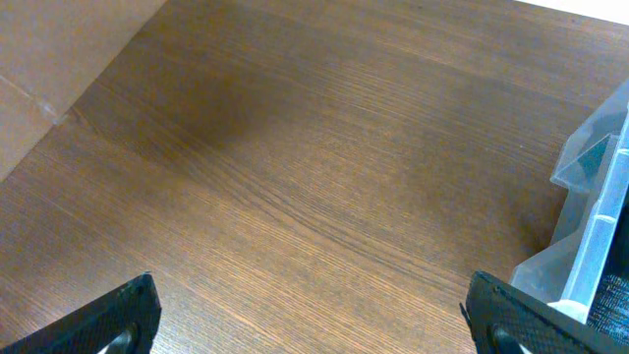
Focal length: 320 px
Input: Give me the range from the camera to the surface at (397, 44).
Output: 436 mm.
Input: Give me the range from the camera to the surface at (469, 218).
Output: 331 mm.
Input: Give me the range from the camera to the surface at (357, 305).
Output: 308 mm.
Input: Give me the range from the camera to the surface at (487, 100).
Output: 386 mm.
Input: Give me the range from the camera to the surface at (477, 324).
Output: 91 mm.
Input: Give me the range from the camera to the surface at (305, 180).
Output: 367 mm.
